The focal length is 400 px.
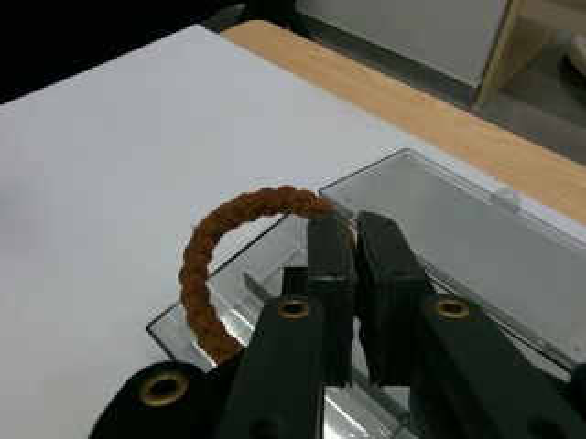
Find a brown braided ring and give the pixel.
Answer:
(209, 247)

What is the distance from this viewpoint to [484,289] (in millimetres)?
254

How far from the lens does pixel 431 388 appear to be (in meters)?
0.066

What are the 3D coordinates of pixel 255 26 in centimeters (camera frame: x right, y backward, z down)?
(-4.9, -53.6, -25.9)

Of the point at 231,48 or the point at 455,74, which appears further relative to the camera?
the point at 455,74

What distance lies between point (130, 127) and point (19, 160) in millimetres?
95

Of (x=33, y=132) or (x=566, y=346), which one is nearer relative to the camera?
(x=566, y=346)

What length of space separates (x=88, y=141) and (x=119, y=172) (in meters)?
0.056

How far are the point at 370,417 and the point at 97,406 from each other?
147 mm

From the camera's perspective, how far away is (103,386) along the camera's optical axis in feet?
0.745

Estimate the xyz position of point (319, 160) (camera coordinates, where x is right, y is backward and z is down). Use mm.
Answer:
(23, -339, -51)

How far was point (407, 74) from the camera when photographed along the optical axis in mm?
1468

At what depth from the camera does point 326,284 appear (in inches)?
3.01

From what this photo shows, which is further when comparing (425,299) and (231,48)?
(231,48)

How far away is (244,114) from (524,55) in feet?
4.951

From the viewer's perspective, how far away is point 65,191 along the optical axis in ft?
1.073

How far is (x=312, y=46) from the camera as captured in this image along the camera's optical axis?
19.70 inches

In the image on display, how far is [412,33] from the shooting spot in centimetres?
138.4
